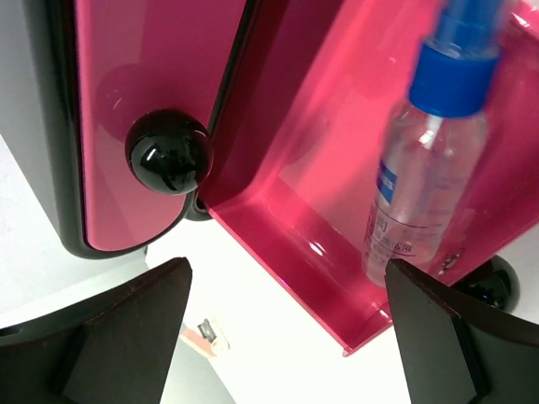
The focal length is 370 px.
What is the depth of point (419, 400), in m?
0.109
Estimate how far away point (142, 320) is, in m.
0.106
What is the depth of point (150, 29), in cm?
10.0
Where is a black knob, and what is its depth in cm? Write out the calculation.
Location: (169, 149)
Endpoints: (161, 110), (176, 194)
Apparent size = sqrt((176 - 161)^2 + (194 - 110)^2) = 85 px
Physical size: about 3.0 cm
Depth = focal length * physical size / apparent size = 370 * 3.0 / 85 = 13.1 cm
